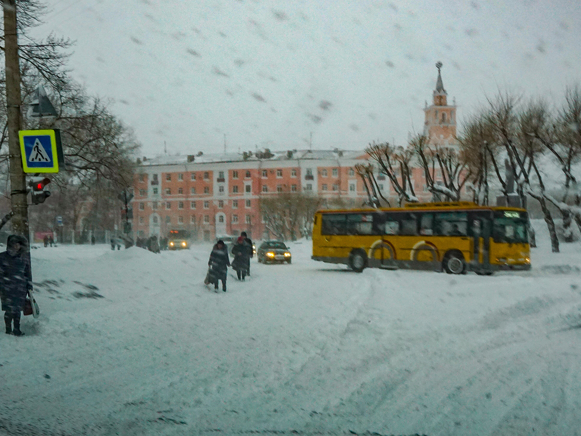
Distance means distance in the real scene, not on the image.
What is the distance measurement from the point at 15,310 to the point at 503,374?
23.0ft

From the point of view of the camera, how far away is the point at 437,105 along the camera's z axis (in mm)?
59228

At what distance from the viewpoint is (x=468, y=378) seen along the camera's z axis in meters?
7.12

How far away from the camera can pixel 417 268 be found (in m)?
27.8

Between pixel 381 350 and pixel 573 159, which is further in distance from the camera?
pixel 573 159

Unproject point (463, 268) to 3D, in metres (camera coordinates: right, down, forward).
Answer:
(7.06, 2.05, 26.17)

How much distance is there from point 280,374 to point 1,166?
78.9 ft

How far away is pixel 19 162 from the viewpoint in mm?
11038

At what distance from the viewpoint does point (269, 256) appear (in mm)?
37830

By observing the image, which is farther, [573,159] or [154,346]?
[573,159]

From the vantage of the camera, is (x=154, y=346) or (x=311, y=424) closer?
(x=311, y=424)

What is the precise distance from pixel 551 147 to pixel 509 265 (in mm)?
12296

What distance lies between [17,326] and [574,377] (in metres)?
7.79

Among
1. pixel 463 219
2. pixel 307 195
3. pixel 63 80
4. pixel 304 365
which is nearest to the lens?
pixel 304 365

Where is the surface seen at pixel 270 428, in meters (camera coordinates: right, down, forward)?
(-0.17, 1.75, 5.32)

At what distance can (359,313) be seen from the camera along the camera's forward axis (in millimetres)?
13445

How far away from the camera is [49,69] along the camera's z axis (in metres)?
14.6

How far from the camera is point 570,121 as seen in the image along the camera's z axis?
33.9m

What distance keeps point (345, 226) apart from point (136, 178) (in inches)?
552

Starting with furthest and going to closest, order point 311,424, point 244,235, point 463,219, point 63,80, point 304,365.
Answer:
point 463,219 > point 244,235 > point 63,80 > point 304,365 > point 311,424

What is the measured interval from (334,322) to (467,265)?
15508 millimetres

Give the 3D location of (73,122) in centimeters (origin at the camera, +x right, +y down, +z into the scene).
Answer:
(-723, -318, 2095)

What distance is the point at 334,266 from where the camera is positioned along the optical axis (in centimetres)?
3529
